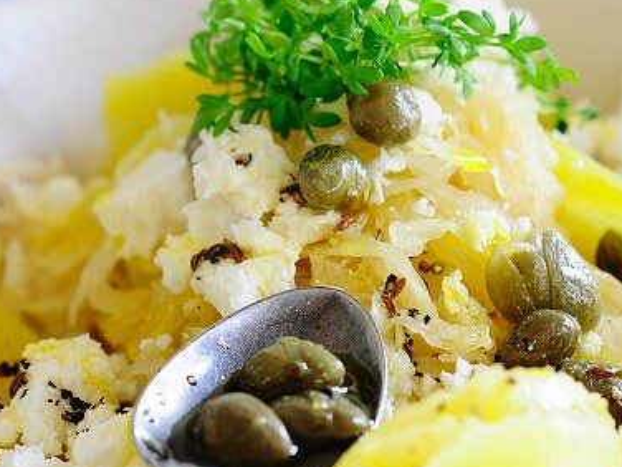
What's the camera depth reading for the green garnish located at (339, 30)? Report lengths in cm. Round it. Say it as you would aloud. Fifty-five centimetres.
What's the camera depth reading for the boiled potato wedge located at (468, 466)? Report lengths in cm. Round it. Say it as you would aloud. Forty-six centimetres.
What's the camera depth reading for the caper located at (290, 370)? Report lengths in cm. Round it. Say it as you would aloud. Fifty-one centimetres.
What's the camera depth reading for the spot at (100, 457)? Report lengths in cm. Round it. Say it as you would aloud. Fifty-one centimetres.
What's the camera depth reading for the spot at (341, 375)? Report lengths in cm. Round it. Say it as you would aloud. Fifty-one centimetres.
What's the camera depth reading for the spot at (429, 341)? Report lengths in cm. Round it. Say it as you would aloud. Fifty-three centimetres.
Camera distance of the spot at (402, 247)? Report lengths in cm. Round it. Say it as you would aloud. Fifty-four centimetres.
